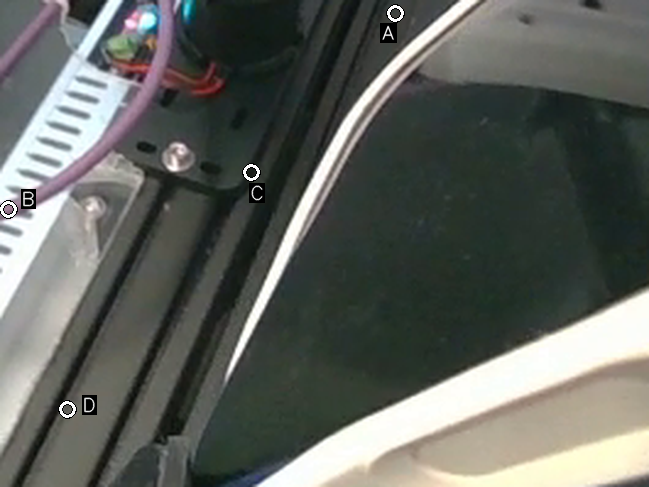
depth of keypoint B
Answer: 45.1 centimetres
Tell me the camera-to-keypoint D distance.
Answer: 42.6 centimetres
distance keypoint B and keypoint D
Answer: 10.0 centimetres
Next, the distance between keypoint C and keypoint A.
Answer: 14.8 centimetres
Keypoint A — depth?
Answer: 56.3 centimetres
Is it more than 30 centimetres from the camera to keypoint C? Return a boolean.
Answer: true
